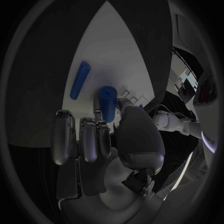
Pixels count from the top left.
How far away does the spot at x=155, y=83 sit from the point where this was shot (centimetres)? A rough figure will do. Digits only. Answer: 19
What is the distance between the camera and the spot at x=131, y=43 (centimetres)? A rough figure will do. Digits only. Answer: 7
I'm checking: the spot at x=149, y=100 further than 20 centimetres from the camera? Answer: Yes
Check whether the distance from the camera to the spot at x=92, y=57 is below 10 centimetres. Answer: Yes
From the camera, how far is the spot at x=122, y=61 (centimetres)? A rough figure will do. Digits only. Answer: 9
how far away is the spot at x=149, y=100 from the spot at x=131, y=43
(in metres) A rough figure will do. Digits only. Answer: 0.28
